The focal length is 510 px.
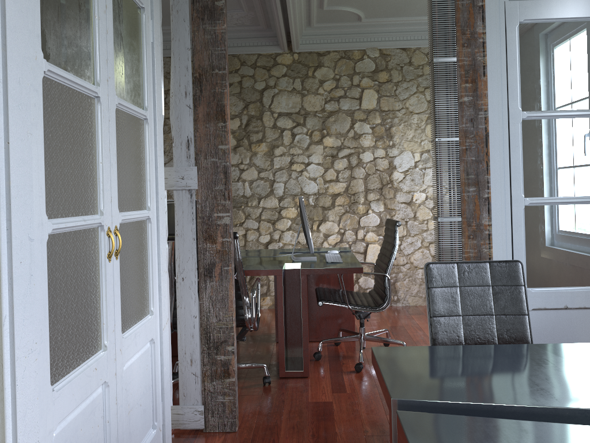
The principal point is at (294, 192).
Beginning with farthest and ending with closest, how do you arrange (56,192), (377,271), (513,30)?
(377,271), (513,30), (56,192)

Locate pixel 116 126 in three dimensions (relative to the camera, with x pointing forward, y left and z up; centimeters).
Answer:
(189, 66, 25)

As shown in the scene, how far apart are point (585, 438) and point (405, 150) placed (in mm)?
4484

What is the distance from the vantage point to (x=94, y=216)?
1.68 metres

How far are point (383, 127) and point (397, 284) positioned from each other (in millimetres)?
1697

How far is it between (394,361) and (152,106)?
1.48m

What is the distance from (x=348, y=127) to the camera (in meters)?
5.53

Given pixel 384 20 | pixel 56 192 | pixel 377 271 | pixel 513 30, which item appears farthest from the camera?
pixel 384 20

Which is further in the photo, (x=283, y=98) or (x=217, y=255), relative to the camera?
(x=283, y=98)

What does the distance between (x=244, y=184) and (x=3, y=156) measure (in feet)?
14.4

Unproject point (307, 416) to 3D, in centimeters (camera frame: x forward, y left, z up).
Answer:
(283, -7, -124)

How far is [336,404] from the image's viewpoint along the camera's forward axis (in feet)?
9.81

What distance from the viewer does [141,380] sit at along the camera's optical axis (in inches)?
81.5

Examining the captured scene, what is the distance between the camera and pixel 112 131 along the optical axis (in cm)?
181

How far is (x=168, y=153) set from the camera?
220 inches

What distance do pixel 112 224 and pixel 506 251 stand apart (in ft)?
6.13

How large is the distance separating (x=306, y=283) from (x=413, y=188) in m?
2.48

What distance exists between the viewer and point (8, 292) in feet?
3.84

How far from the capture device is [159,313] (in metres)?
2.30

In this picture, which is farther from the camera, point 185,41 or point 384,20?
point 384,20

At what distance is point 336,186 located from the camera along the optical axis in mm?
5524

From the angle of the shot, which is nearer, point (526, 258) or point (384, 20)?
point (526, 258)

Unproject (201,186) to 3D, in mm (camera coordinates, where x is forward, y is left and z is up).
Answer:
(2678, 491, 33)
